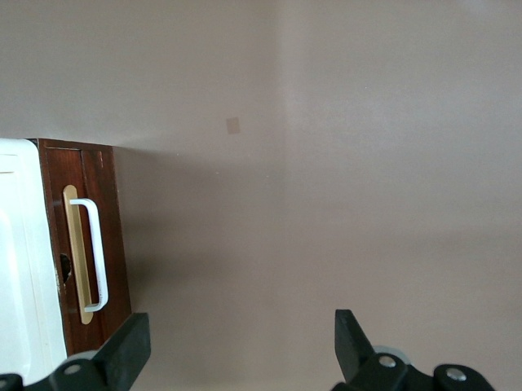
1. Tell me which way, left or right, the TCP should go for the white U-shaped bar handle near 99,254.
Left, as far as I can tell.
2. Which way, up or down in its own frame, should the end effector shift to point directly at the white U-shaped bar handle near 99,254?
It's down in the gripper's frame.
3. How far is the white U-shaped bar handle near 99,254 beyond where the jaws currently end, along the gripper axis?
Approx. 28.7 centimeters.
